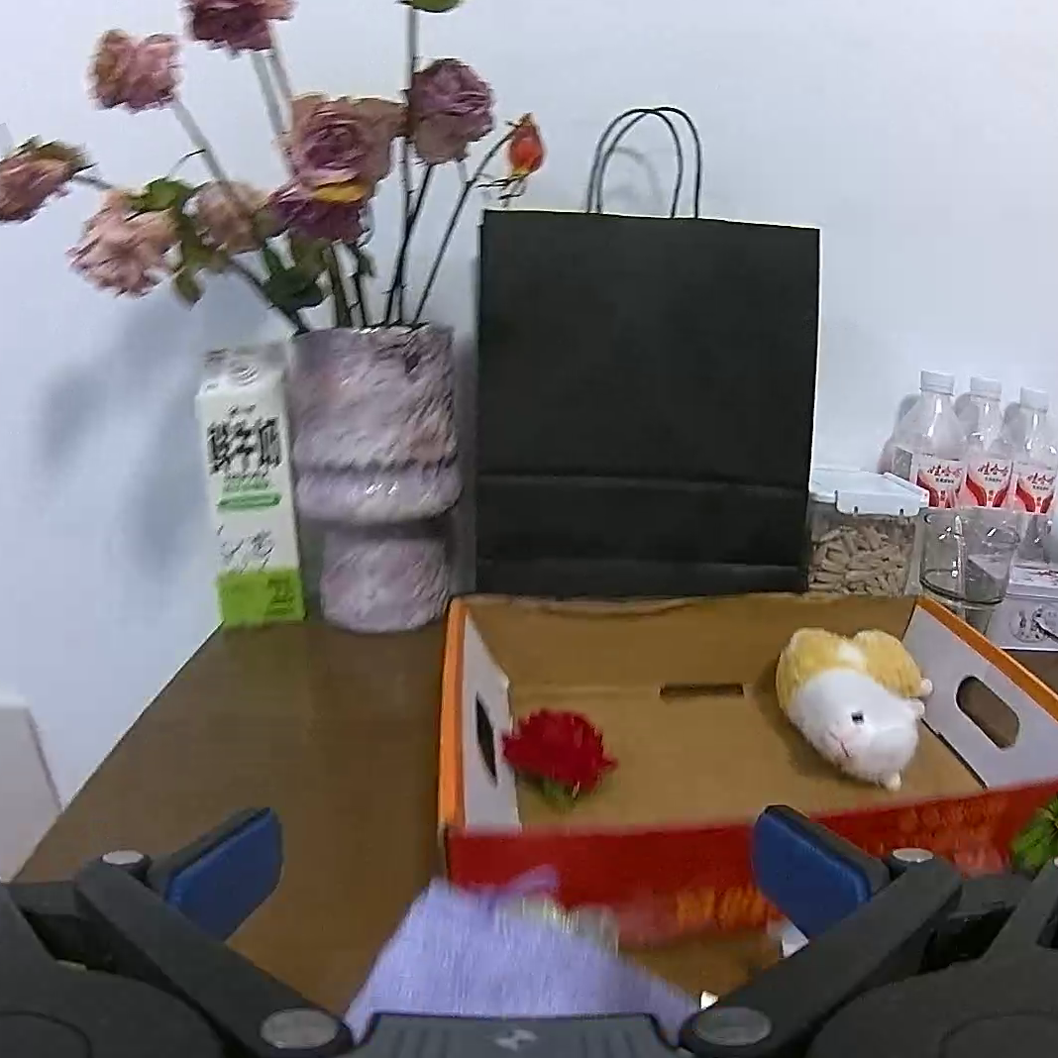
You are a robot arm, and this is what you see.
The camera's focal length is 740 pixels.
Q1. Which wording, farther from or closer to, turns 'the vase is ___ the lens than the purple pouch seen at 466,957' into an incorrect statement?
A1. closer to

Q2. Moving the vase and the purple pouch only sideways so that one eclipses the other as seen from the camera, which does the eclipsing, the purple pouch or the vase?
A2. the purple pouch

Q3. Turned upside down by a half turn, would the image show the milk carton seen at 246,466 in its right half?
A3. yes

